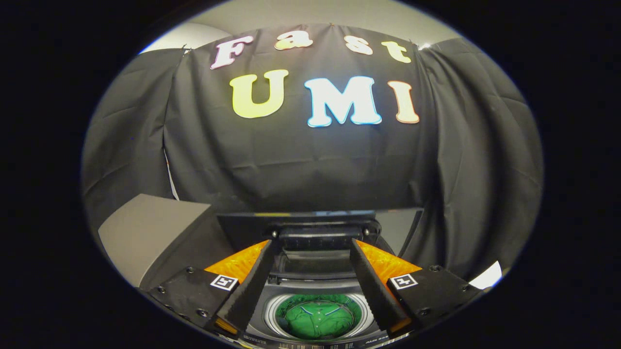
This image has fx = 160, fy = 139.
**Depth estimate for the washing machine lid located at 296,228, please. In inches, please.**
Approximately 9.4 in.

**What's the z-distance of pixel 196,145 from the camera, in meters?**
Approximately 0.707 m.

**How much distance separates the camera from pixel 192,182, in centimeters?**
Approximately 75.8 cm.

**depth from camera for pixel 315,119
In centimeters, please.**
Approximately 73.3 cm.

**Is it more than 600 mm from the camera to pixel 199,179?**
Yes.

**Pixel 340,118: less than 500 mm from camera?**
No.

